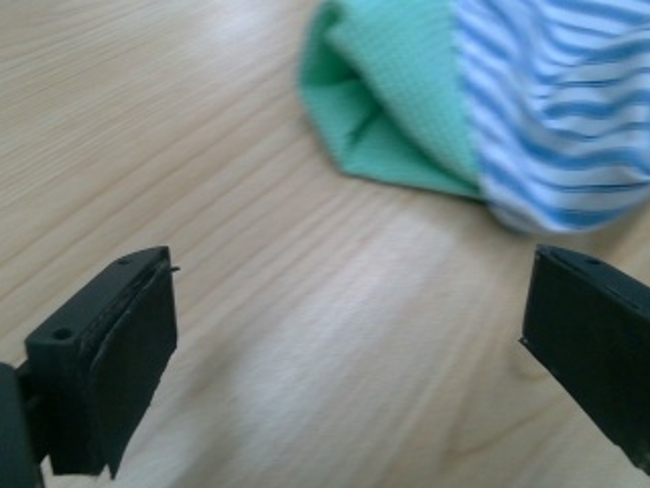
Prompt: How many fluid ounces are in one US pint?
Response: 16 fluid ounces

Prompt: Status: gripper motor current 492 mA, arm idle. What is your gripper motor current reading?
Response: 492 mA

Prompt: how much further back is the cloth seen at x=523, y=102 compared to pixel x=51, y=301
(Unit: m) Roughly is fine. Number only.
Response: 0.03

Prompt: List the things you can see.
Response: Green fabric, striped fabric, wood-grain surface, black gripper jaws

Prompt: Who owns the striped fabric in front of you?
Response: I can't tell who owns it from the picture.

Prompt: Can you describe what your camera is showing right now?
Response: Green fabric and blue-and-white striped fabric lie on a light wood-grain surface, with the two black jaws of my gripper at the left and right edges.

